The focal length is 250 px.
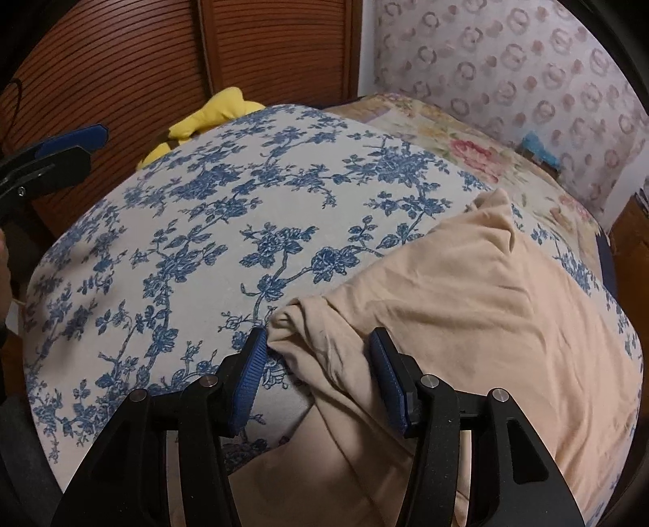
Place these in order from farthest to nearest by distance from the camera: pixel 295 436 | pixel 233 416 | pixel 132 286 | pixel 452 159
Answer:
pixel 452 159
pixel 132 286
pixel 295 436
pixel 233 416

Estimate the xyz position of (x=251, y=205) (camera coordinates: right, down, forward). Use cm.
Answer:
(-5.1, -4.9, 18.7)

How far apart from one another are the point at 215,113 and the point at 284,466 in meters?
0.61

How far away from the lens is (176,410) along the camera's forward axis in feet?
0.21

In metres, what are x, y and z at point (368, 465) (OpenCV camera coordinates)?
(0.021, 0.082, 0.078)

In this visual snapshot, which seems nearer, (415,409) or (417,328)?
(415,409)

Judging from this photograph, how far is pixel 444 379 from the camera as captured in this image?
0.302 ft

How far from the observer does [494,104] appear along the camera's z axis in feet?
3.72

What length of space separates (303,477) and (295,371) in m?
0.05

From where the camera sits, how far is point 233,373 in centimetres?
8.1

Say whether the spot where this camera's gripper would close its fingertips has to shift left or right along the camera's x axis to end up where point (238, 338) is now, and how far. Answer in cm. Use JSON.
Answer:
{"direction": "left", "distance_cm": 4.4}

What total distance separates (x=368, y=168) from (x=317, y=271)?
123mm

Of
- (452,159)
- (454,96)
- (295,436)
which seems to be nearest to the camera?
(295,436)

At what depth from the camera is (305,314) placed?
4.66 inches

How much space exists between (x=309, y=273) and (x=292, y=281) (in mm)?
11

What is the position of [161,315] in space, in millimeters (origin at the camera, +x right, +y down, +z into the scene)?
(-98, 30, 134)

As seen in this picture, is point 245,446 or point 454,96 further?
point 454,96

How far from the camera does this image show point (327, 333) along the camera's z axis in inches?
4.41

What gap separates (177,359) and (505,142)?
2078 millimetres

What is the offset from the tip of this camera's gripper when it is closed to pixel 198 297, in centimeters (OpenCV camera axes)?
(-7.4, -1.9, 1.2)

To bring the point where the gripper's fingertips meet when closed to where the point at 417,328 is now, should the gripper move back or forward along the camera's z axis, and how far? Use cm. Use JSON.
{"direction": "back", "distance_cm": 1.9}

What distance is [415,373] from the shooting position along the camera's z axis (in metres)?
0.08

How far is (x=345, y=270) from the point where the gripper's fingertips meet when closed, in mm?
44

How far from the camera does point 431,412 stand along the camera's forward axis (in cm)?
6.0

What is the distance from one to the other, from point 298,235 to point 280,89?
0.90 meters

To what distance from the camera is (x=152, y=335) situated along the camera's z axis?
126 millimetres

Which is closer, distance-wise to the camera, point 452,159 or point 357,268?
point 357,268
